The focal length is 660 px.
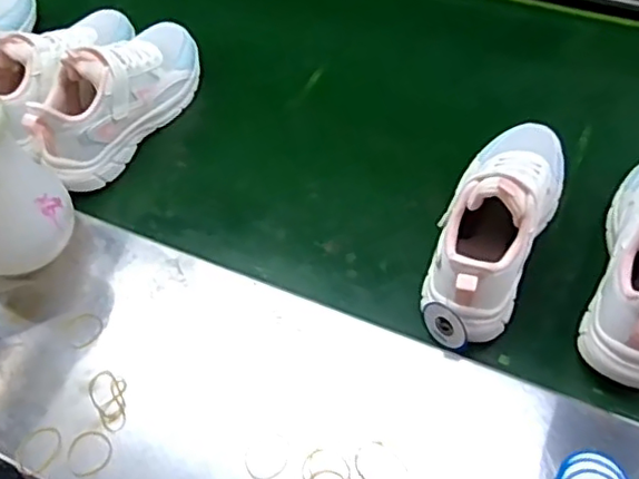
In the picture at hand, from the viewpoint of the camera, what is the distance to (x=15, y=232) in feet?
1.944

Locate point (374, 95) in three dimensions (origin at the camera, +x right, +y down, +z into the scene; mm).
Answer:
(68, -177, 810)

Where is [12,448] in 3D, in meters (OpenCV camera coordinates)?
(-0.249, 0.169, 0.536)

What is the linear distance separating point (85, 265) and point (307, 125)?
1.000 feet

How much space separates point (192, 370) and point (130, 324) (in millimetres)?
76

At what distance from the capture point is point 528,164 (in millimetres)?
623

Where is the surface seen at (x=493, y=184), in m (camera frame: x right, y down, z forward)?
(0.146, -0.046, 0.553)

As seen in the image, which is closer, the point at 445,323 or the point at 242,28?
the point at 445,323

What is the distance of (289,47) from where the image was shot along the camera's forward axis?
89.1 cm

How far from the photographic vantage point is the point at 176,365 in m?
0.580

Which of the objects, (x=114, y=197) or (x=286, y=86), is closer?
(x=114, y=197)

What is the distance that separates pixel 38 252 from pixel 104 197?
0.427 feet

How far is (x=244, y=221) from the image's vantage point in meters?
0.704

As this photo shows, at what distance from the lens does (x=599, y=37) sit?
2.759ft

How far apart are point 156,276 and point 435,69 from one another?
0.439m

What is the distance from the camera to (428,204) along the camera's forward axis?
697mm

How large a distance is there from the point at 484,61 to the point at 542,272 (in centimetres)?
32.4

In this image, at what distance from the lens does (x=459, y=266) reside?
0.531 metres

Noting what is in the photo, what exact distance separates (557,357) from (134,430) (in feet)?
1.217

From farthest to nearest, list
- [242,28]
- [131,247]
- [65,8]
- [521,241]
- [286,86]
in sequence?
[65,8] → [242,28] → [286,86] → [131,247] → [521,241]

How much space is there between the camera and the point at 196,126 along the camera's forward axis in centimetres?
80.6

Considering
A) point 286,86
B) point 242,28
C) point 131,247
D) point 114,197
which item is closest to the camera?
point 131,247

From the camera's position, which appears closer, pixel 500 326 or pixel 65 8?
pixel 500 326
